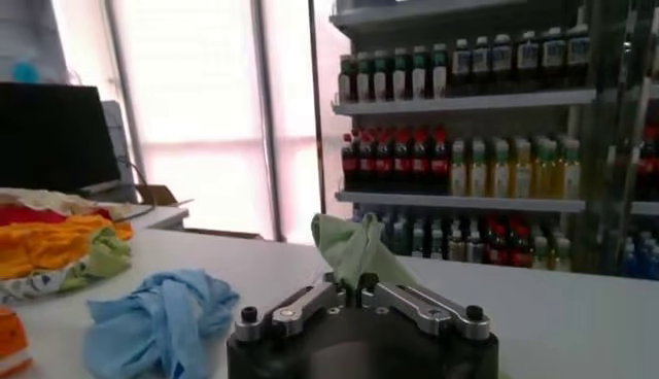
closer one (point 574,235, point 172,41):
point 574,235
closer one (point 650,176, point 509,19):
point 650,176
closer one (point 626,316, point 429,127):
point 626,316
point 172,41 to point 626,316 straight line:
263cm
line length point 509,19 to point 650,176:
74cm
estimated 3D distance, point 574,235 to point 429,127:
68cm
point 26,152 depth estimate:
101cm
